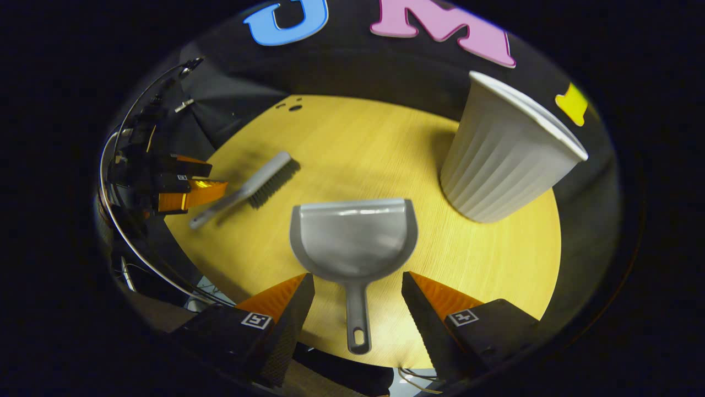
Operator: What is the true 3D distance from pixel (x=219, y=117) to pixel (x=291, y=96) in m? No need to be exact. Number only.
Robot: 0.38
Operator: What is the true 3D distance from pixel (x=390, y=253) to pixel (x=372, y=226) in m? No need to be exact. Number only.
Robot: 0.06
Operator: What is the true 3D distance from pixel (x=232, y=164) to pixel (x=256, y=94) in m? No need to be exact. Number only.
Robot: 0.49
